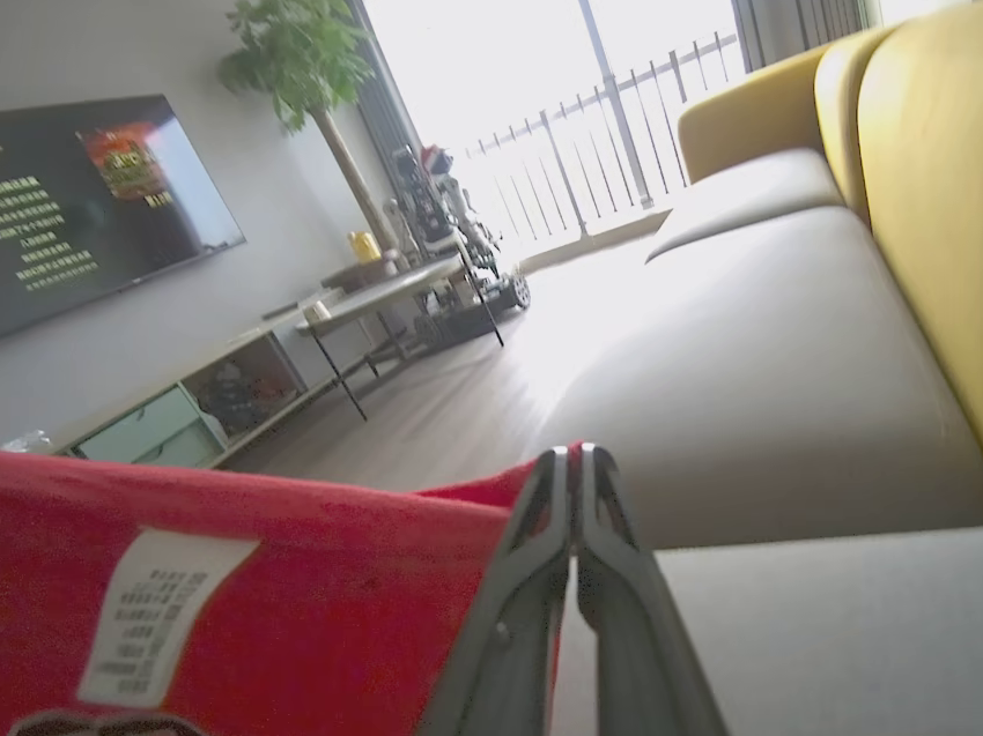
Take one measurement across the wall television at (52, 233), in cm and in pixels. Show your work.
Actual size: about 77.3 cm
Endpoints: (4, 111), (80, 305)
Apparent size = sqrt((80 - 4)^2 + (305 - 111)^2) = 208 px
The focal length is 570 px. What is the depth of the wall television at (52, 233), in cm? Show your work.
Distance from the camera = focal length * actual size / apparent size = 570 * 77.3 / 208 = 211.8 cm
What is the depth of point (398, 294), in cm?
243.0
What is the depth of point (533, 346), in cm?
259.5
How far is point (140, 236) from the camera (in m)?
2.48
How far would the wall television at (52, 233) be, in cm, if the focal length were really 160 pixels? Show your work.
Distance from the camera = focal length * actual size / apparent size = 160 * 77.3 / 208 = 59.5 cm
